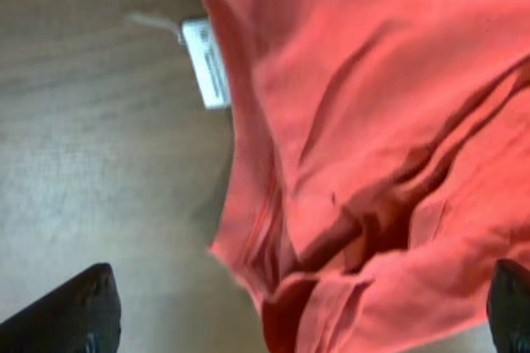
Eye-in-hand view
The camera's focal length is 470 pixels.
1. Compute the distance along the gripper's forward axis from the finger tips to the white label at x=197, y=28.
8.1 cm
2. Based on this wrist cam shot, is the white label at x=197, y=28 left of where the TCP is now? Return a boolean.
True
